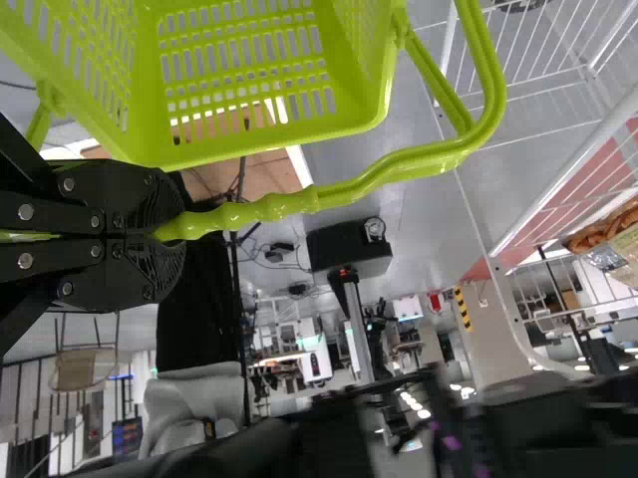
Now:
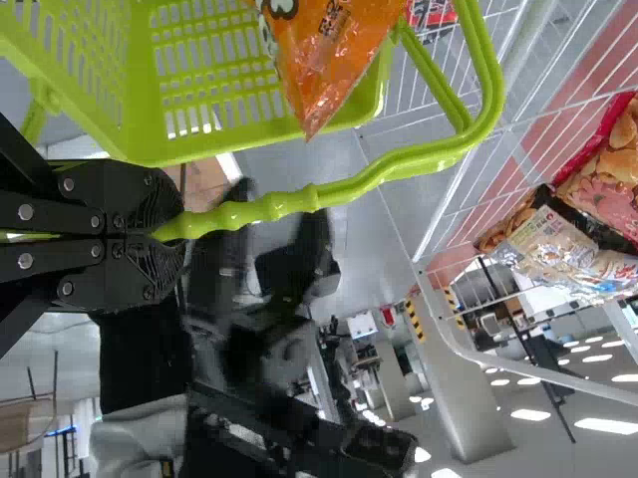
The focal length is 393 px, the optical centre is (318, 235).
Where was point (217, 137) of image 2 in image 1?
moved
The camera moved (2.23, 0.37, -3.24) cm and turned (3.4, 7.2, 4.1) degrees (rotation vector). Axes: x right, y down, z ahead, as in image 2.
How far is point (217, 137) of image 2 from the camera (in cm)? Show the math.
Match in image 1: it moved, so can't triangulate
Depth ≈ 33.0 cm
